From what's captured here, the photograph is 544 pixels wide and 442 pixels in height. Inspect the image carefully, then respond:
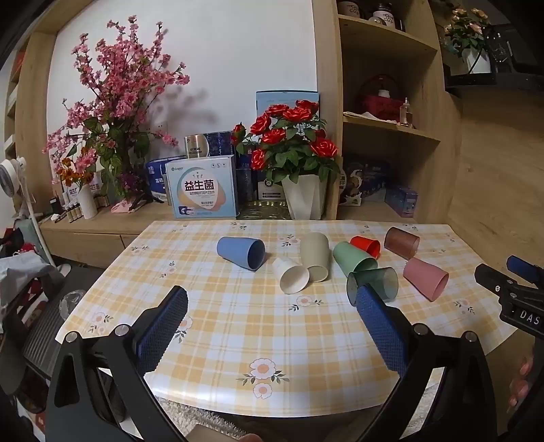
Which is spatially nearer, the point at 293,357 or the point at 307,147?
the point at 293,357

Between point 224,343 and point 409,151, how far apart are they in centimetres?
100.5

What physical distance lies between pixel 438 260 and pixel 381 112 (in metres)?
0.609

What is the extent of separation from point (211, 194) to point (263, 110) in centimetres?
42.8

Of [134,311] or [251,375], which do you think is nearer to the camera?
[251,375]

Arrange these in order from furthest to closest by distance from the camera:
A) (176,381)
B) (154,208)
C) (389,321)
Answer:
(154,208) → (176,381) → (389,321)

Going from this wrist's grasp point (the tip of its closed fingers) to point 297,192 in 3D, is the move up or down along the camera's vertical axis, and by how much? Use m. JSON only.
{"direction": "up", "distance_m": 0.146}

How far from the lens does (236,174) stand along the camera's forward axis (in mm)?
862

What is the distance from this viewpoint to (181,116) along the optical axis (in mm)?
903

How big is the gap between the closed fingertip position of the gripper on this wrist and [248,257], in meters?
0.358

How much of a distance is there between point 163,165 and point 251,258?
75.7cm

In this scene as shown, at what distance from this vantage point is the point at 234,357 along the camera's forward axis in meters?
0.283

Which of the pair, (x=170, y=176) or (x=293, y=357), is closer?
(x=293, y=357)

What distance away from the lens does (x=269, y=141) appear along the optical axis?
0.543 meters

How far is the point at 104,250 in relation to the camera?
80.6cm

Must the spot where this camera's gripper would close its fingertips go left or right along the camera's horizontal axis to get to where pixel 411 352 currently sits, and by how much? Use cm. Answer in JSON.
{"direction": "right", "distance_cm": 5.5}

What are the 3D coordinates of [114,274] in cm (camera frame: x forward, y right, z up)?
(44.6, -42.9, -13.3)

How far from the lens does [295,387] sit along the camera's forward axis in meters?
0.235

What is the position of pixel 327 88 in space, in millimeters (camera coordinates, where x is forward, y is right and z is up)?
(613, 204, 494)

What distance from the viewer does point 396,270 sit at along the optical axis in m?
0.457

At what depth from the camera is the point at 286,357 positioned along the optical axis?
0.284 meters

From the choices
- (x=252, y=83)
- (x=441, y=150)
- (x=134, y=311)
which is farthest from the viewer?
(x=252, y=83)

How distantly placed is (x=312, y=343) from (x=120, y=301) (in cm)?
41.8

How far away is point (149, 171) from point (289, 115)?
80.6 cm

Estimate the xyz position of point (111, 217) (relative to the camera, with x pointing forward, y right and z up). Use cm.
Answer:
(88.2, -85.5, 4.6)

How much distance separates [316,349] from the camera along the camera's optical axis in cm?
29.4

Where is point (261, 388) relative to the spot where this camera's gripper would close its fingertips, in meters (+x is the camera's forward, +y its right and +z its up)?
(0.104, -0.013, -0.199)
